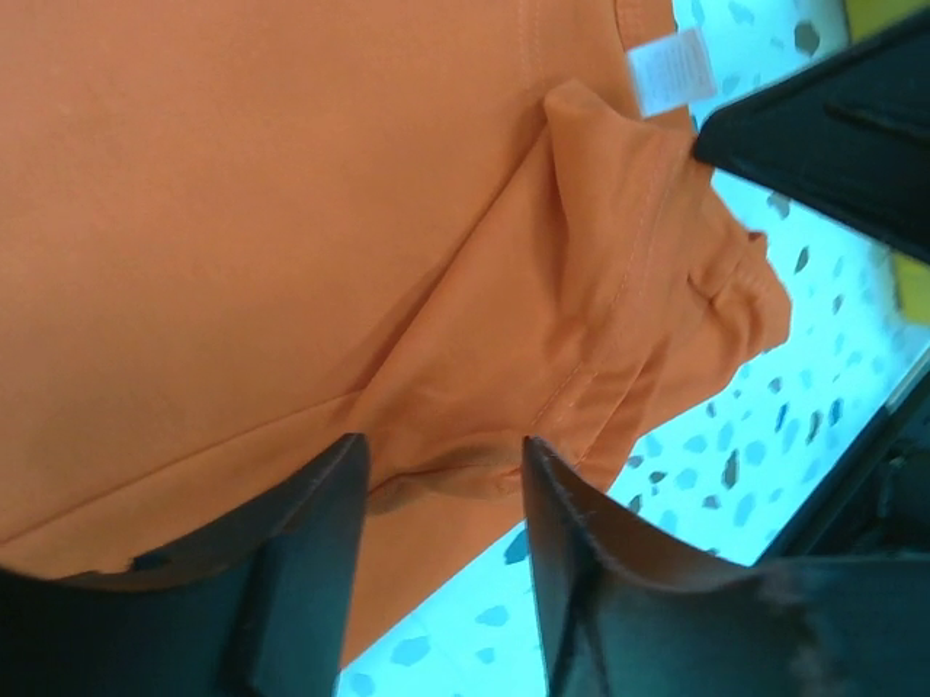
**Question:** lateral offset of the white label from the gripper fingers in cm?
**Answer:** right 8.5cm

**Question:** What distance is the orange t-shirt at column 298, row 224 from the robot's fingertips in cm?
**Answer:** around 7.7cm

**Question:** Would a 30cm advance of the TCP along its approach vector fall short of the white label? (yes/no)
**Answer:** no

